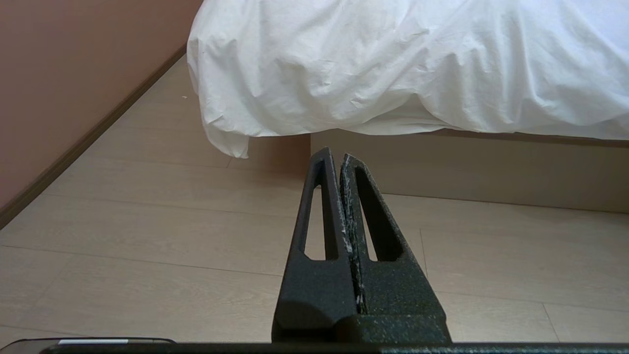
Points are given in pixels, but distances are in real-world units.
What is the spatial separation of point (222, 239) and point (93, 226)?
1.311 feet

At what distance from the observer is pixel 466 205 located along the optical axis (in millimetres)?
1008

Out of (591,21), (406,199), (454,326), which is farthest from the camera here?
(406,199)

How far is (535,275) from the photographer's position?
83.3 cm

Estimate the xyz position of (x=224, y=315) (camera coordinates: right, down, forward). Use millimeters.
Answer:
(-214, 320, 750)

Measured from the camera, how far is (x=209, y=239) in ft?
2.979

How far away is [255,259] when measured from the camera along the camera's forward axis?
0.860 meters

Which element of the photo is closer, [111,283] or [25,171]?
[111,283]

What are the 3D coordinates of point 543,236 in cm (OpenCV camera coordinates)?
(66.6, 16.7, 92.5)

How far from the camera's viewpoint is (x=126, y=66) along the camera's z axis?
1390mm

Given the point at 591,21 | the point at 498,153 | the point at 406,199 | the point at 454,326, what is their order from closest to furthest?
the point at 591,21 < the point at 454,326 < the point at 498,153 < the point at 406,199

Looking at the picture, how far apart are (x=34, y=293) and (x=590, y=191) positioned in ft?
5.054

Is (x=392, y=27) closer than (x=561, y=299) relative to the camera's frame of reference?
Yes

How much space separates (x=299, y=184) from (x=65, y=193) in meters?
0.768

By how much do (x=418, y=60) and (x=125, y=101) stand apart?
1309 millimetres

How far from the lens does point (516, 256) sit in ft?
2.873

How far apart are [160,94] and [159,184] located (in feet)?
2.137

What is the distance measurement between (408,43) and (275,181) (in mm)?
631

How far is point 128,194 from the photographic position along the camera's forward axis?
103.5cm

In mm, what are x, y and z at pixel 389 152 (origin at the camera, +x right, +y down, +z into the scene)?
(214, -78, 919)

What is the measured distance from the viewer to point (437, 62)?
59.0 centimetres

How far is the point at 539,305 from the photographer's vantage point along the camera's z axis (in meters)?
0.779
